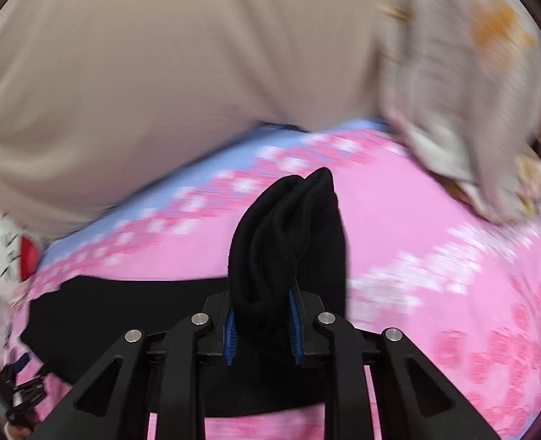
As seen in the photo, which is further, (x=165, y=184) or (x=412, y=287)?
(x=165, y=184)

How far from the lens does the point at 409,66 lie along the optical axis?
0.217 metres

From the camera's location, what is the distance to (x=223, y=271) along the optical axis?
0.271 meters

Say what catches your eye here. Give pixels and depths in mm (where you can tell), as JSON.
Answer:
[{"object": "pants", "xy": [290, 229], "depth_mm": 131}, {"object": "floral cloth", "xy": [465, 109]}]

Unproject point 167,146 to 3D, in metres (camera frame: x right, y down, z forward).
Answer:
(-0.199, -0.142, 0.384)

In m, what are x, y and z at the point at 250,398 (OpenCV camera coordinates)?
(-0.016, 0.159, 0.153)

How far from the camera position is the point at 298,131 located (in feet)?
1.414

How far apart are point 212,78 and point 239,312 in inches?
14.07

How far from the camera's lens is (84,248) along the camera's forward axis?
455 millimetres

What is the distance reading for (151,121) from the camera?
32.5 centimetres

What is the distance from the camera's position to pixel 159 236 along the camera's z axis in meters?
0.365

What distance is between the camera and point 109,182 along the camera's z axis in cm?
39.8

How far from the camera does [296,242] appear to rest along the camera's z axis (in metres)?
0.126

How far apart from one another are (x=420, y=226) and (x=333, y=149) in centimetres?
20.3

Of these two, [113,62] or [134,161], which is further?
[134,161]

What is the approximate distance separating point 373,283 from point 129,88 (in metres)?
0.438

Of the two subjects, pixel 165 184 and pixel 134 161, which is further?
pixel 165 184

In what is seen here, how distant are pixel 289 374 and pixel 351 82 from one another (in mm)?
433
